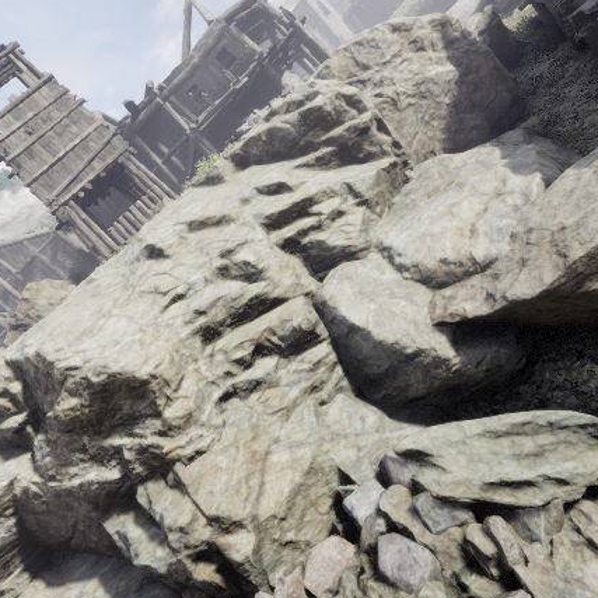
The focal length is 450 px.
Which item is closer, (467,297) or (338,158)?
(467,297)

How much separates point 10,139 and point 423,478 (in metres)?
16.6

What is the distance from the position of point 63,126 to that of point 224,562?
15.2 metres

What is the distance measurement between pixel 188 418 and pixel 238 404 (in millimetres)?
1047

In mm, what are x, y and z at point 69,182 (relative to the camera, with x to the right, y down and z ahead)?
(-8423, -4273, 15225)

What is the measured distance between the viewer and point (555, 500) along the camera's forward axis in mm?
5871

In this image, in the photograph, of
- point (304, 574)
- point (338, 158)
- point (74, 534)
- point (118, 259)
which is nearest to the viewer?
point (304, 574)

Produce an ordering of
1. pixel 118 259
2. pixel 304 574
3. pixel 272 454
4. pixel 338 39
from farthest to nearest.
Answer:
1. pixel 338 39
2. pixel 118 259
3. pixel 272 454
4. pixel 304 574

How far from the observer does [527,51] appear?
1899cm

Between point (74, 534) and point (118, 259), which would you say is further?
point (118, 259)

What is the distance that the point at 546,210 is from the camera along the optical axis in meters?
7.52

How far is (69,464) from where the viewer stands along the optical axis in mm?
7983

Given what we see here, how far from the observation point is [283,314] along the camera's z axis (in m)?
8.95

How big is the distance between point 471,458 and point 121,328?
6048mm

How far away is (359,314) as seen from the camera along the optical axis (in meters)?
8.59

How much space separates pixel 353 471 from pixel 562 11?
1464 centimetres

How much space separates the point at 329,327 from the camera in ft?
29.8

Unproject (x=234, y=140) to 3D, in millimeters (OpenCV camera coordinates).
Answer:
(-2413, -5871, 15868)

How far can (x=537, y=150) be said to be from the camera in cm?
1046

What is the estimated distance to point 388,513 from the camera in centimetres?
658

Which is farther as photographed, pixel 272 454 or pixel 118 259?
pixel 118 259

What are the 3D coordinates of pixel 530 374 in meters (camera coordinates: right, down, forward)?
(3.70, 1.17, 7.94)

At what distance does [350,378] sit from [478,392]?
85.4 inches
